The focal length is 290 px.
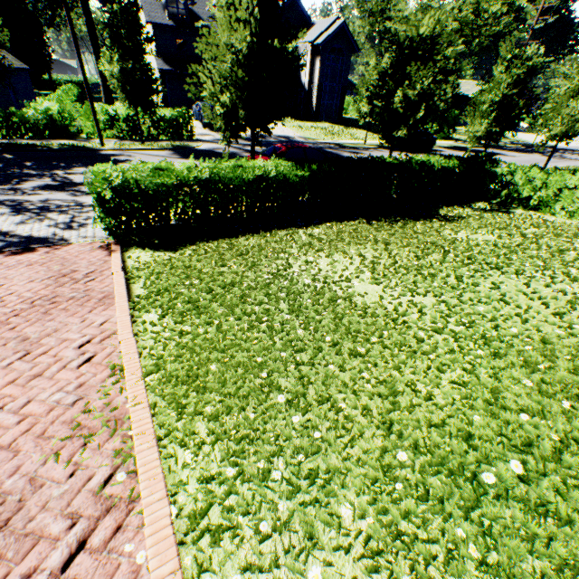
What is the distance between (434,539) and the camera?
1957 mm

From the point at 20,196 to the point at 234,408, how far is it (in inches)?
461

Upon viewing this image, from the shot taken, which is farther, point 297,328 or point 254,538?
point 297,328

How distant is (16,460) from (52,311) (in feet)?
9.28

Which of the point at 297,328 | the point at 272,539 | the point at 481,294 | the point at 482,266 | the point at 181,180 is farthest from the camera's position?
the point at 181,180

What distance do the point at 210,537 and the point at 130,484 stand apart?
34.4 inches

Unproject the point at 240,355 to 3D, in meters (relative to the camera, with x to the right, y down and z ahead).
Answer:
(-0.64, 0.87, 3.78)

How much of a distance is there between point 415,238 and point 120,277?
7.27 meters

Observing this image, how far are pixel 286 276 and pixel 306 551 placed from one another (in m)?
4.38

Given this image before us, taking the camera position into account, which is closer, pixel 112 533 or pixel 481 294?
pixel 112 533

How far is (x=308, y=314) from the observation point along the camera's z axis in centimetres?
476

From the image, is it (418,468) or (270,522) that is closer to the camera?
(270,522)

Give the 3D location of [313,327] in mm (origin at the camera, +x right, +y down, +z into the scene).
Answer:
(363, 568, 4379)

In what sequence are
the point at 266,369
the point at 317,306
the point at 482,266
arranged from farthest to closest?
the point at 482,266, the point at 317,306, the point at 266,369

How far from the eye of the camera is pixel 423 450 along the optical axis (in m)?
2.65

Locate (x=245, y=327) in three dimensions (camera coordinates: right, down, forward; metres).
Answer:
(-0.67, 0.57, 4.43)

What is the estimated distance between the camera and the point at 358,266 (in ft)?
20.6

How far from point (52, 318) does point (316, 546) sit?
4867mm

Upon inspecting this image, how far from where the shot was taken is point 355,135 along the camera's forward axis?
1228 inches

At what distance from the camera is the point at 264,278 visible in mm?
5738

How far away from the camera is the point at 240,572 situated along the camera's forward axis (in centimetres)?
194

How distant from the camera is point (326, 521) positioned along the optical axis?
2178mm

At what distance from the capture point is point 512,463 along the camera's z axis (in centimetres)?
211
